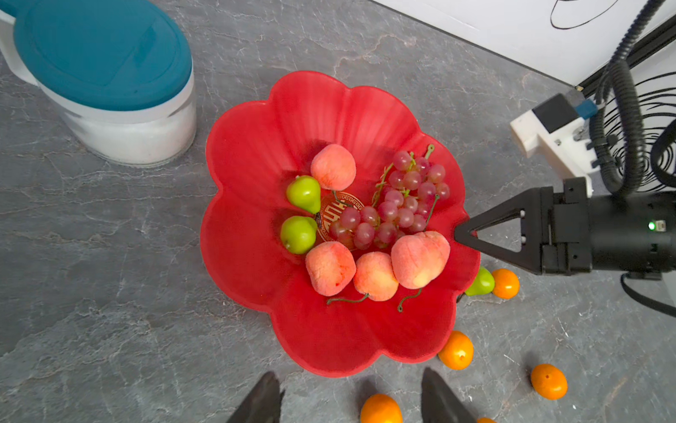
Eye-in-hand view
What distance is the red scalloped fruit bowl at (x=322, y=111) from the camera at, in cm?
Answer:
It's 28.7 cm away.
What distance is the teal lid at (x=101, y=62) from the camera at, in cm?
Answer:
It's 17.6 cm away.
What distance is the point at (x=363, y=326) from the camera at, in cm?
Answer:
It's 23.0 cm away.
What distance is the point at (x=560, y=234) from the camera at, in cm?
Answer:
It's 20.3 cm away.
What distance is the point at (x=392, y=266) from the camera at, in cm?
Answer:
It's 23.7 cm away.
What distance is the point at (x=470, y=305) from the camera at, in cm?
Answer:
It's 31.2 cm away.
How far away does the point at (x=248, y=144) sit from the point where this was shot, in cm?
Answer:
Around 24.5 cm.
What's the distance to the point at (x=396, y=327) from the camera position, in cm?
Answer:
That's 23.5 cm.
